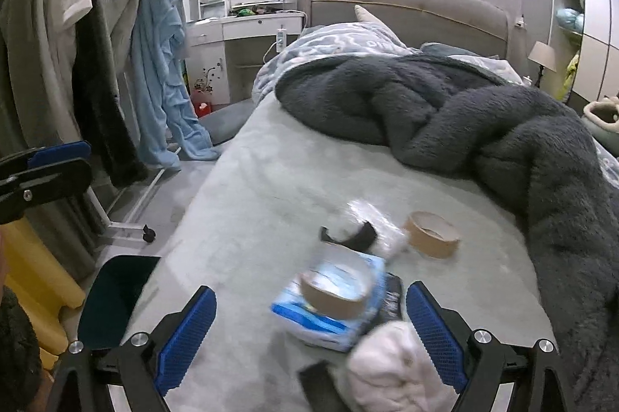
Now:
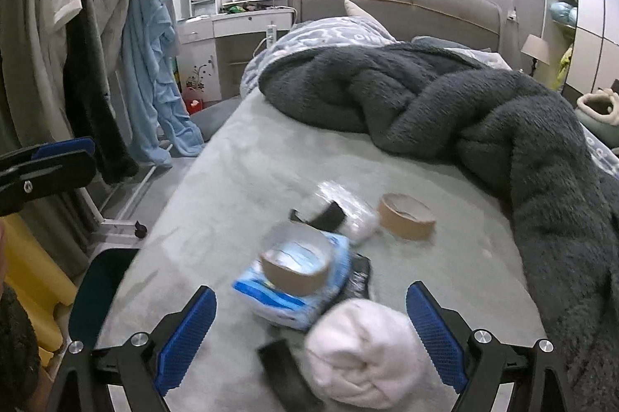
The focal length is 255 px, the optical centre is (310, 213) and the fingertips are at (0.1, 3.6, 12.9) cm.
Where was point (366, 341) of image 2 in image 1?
[407, 362]
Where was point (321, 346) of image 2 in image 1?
[364, 368]
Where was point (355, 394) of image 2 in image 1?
[394, 409]
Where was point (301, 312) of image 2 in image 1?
[344, 335]
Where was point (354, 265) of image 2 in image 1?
[388, 285]
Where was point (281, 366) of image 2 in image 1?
[318, 386]
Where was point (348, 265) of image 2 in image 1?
[384, 287]
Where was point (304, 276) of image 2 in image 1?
[345, 299]
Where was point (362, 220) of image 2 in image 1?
[393, 239]
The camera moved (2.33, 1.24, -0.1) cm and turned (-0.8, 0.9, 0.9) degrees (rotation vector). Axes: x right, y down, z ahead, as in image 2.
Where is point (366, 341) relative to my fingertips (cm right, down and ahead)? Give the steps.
In image 1: (407, 362)
Lens distortion: too large to triangulate
Estimated depth ≈ 11.4 cm
Right of the camera ≈ 2.8 cm
Down from the camera ≈ 6.4 cm
From the fingertips = (right, down, depth) - fingertips = (2.8, 6.4, 11.4) - (0.1, 3.6, 12.9) = (2.7, 2.8, -1.5) cm
Would closing now pinch that exact spot? no
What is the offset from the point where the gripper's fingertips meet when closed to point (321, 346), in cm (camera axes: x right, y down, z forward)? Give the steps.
In image 1: (364, 368)
Lens distortion: too large to triangulate
Estimated depth ≈ 12.1 cm
Right of the camera ≈ 0.6 cm
Down from the camera ≈ 7.0 cm
From the fingertips = (right, down, depth) - fingertips = (0.6, 7.0, 12.1) - (0.1, 3.6, 12.9) = (0.5, 3.4, -0.8) cm
Would closing now pinch that exact spot? no
